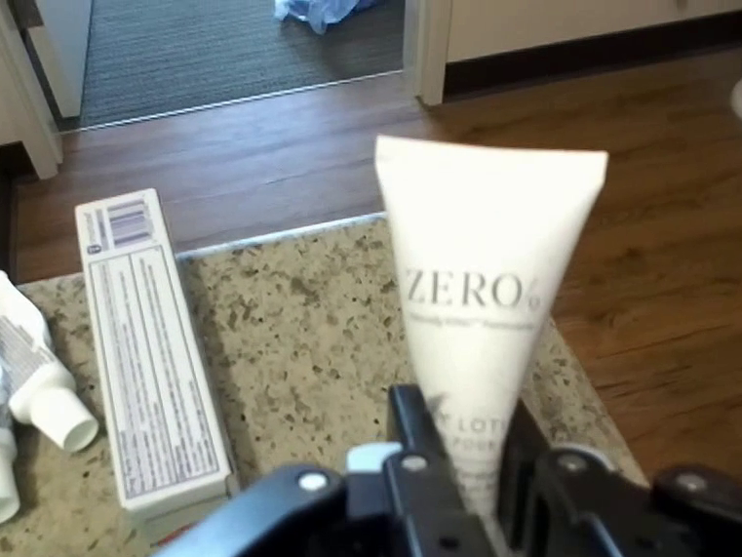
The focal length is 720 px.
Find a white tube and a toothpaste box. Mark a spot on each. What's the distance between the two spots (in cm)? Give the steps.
White tube: pixel (489, 262), depth ≈ 14.0 cm
Toothpaste box: pixel (158, 361), depth ≈ 24.4 cm
Offset in the image plane ≈ 9.1 cm
Depth offset = 24.4 − 14.0 = 10.4 cm
Total distance = √(offset in the image plane² + depth offset²) = √(9.1² + 10.4²) = 13.8 cm
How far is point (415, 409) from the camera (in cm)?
15.2
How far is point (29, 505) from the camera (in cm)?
24.4
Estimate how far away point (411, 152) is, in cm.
14.5
